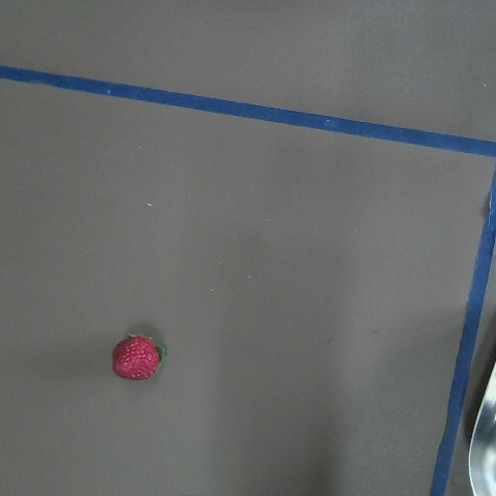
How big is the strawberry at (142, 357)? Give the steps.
Physical size ≈ 3.3 cm
Opposite edges: (113, 357), (163, 357)
Apparent size = 163 - 113 = 50 px
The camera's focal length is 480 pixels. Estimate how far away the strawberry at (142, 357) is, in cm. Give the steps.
Depth = focal length * physical size / apparent size = 480 * 3.3 / 50 = 31.7 cm
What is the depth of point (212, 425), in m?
0.345
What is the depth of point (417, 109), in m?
0.324
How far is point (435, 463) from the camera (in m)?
0.327
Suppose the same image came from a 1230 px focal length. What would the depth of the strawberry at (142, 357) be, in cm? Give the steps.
Depth = focal length * physical size / apparent size = 1230 * 3.3 / 50 = 81.2 cm
